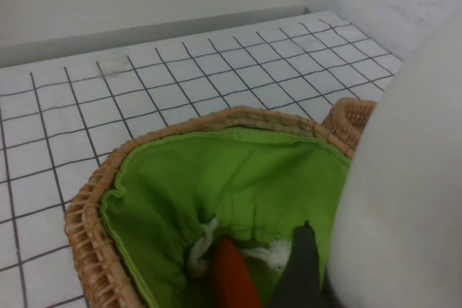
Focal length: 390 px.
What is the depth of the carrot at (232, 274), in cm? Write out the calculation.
True size ~ 2.8 cm
Edges: (212, 278), (248, 271)
Apparent size = sqrt((248 - 212)**2 + (278 - 271)**2) = 37 px
Depth = focal length * true size / apparent size = 390 * 2.8 / 37 = 29.5 cm
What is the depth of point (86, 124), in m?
0.497
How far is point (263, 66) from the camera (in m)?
0.629
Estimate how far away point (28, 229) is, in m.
0.372
